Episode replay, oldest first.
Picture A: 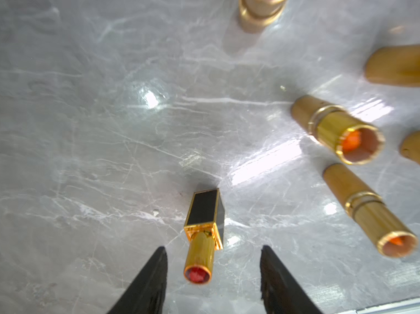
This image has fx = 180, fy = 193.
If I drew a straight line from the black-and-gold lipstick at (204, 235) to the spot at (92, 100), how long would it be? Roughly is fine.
12 centimeters.
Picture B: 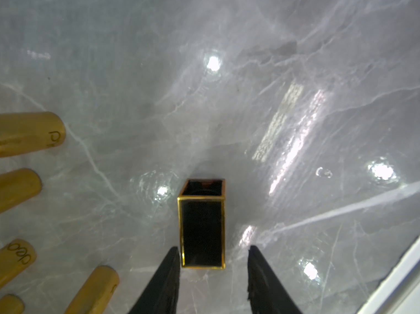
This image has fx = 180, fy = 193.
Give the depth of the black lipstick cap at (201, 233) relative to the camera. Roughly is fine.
9 centimeters.
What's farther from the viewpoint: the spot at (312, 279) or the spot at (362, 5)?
The spot at (312, 279).
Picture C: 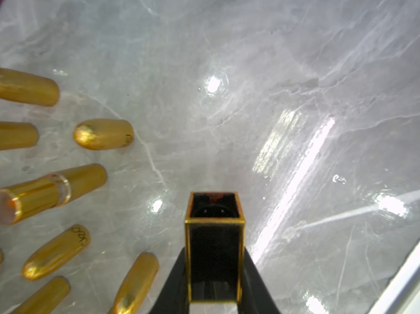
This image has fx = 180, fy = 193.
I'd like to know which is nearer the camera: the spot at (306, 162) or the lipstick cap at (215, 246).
The lipstick cap at (215, 246).
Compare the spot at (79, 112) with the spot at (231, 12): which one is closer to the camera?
The spot at (231, 12).
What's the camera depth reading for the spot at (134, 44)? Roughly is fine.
13 centimeters.
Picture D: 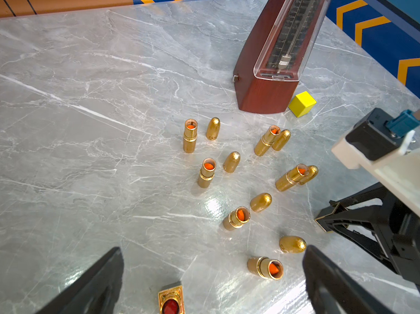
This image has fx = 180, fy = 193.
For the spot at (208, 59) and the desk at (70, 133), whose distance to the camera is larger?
The spot at (208, 59).
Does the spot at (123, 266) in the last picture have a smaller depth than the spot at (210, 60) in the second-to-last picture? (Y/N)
Y.
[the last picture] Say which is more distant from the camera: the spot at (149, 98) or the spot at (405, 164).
The spot at (149, 98).
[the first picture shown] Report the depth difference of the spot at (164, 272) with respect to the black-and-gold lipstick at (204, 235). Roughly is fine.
-4 centimeters.
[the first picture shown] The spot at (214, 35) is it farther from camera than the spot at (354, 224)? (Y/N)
N.
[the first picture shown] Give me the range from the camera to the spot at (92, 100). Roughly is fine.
14 centimeters.
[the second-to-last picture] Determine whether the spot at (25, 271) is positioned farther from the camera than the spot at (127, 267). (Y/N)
N.
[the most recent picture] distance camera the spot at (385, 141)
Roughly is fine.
14 centimeters.
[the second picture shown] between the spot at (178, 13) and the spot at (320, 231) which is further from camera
The spot at (320, 231).
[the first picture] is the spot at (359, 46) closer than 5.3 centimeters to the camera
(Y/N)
N.
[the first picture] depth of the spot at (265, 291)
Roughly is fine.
9 centimeters.
